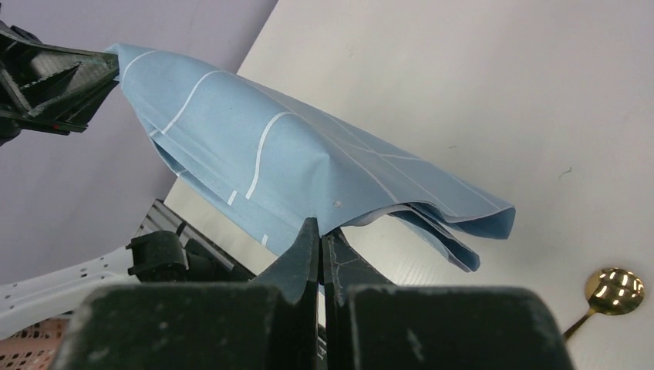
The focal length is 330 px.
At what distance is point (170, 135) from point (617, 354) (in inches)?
16.64

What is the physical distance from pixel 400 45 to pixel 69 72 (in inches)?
19.22

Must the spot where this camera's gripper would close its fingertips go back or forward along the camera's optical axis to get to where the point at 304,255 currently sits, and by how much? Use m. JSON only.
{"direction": "back", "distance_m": 0.052}

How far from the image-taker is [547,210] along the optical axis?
37.5 cm

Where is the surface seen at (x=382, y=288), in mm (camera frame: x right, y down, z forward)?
(6, 11, 35)

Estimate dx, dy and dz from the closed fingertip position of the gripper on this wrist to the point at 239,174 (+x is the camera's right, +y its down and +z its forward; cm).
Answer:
(-4.4, -2.3, 2.7)

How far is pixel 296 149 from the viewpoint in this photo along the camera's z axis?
0.15 metres

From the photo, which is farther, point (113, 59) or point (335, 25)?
point (335, 25)

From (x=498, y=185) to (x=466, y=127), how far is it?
98 mm

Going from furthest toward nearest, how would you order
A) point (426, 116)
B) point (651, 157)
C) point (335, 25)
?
point (335, 25)
point (426, 116)
point (651, 157)

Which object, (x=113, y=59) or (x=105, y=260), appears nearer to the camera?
(x=113, y=59)

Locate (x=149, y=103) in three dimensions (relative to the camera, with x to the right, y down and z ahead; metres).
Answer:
(-0.119, -0.056, 0.225)

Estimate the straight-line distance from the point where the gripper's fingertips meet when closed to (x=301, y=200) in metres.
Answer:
0.01

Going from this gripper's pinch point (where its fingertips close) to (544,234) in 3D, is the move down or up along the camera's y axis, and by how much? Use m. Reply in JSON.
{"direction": "down", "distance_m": 0.037}

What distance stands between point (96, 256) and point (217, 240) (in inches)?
13.87

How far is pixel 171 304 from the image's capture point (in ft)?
0.11

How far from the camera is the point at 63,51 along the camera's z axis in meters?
0.28

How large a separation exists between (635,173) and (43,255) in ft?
3.29

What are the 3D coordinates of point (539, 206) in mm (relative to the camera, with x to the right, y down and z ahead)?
(247, 23, 381)

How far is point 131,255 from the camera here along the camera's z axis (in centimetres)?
51.4

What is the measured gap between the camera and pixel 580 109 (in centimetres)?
39.5

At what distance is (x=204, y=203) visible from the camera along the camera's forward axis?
0.72m

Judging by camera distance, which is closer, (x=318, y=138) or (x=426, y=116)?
(x=318, y=138)

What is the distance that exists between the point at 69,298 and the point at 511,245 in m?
0.60

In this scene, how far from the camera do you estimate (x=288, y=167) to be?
0.510 feet

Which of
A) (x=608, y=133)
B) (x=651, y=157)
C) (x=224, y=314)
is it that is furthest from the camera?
(x=608, y=133)

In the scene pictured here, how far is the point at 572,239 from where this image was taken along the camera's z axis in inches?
13.92
